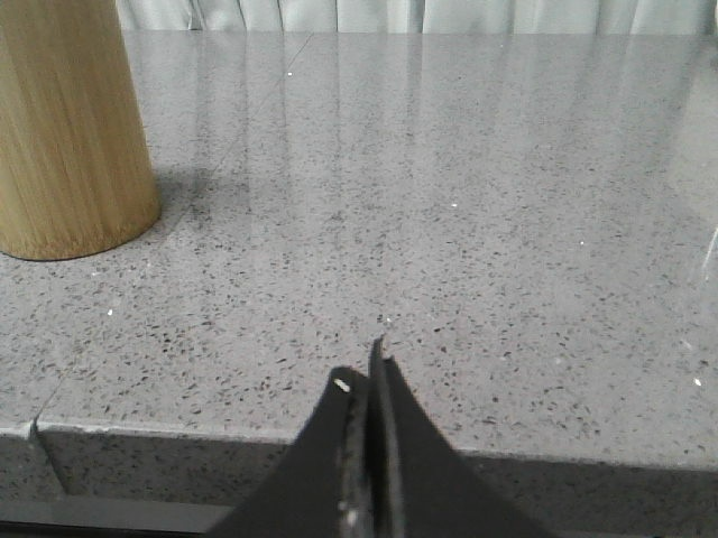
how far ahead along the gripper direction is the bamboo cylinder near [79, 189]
~5.8 inches

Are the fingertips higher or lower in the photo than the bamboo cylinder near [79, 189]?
Lower

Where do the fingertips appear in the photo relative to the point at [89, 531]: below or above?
Above

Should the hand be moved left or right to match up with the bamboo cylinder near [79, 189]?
Left

